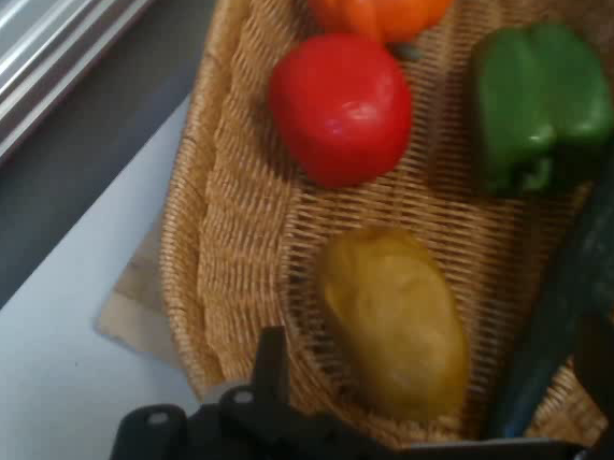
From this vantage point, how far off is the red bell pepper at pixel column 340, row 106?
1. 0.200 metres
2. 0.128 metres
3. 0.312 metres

3.

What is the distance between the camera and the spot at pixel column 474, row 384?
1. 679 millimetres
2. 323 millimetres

2.

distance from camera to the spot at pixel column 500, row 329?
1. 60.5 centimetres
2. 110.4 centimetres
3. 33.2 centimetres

3.

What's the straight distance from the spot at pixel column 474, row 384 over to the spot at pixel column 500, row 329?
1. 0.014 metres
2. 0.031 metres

2.

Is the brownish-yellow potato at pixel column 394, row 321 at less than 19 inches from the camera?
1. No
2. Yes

2.

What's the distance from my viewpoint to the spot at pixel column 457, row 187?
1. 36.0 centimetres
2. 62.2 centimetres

1.

